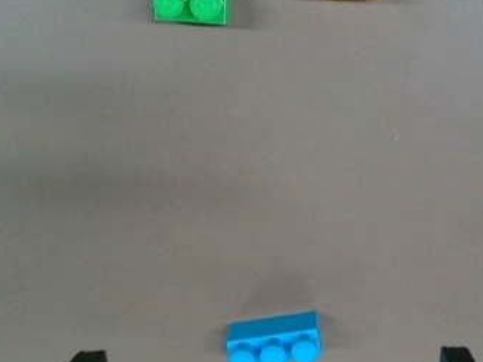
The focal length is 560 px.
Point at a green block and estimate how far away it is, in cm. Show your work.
Location: (178, 2)
Opposite edges: (152, 1), (228, 6)
Span in pixels = sqrt((228 - 152)^2 + (6 - 1)^2) = 76 px
True span: about 6.5 cm
Depth = focal length * true span / span in pixels = 560 * 6.5 / 76 = 47.9 cm
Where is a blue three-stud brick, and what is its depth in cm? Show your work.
Location: (258, 342)
Opposite edges: (227, 350), (320, 336)
Span in pixels = sqrt((320 - 227)^2 + (350 - 336)^2) = 94 px
True span: about 9.5 cm
Depth = focal length * true span / span in pixels = 560 * 9.5 / 94 = 56.6 cm
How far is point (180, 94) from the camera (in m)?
0.548
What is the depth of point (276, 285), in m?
0.595
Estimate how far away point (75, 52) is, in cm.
53.7
